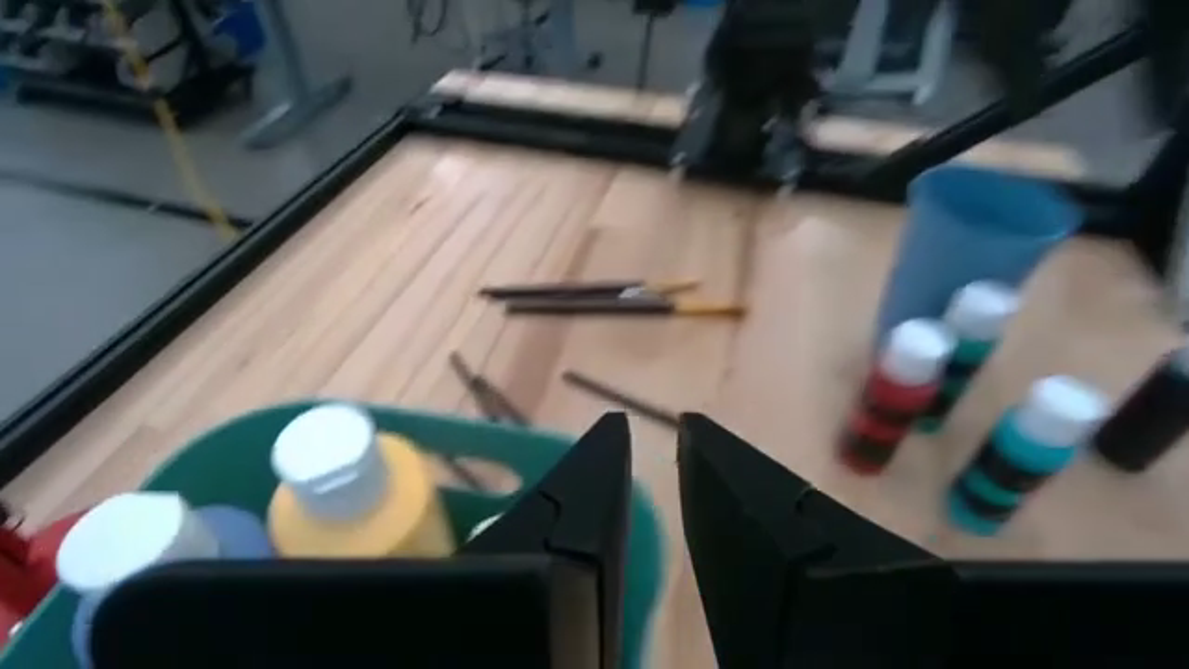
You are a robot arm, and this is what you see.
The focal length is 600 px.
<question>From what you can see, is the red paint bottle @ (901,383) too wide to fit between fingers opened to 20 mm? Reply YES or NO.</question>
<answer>YES</answer>
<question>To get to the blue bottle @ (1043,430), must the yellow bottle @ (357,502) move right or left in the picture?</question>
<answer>right</answer>
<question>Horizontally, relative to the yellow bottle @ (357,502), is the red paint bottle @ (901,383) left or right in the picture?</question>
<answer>right</answer>
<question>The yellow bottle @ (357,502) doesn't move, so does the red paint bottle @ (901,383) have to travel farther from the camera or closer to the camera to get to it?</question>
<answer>closer</answer>
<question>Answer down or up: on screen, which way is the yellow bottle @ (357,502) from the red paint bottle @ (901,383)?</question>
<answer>down</answer>
